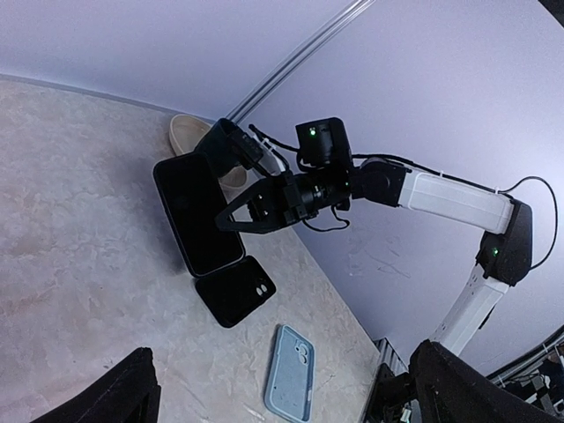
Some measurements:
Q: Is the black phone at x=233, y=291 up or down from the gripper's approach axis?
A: It's down.
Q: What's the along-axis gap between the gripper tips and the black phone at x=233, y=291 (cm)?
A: Close to 27.6 centimetres.
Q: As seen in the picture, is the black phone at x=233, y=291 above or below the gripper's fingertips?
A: The black phone at x=233, y=291 appears above the gripper's fingertips in the picture.
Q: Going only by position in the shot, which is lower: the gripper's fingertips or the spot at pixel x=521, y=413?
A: The spot at pixel x=521, y=413 is lower in the shot.
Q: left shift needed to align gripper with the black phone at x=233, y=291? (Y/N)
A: Y
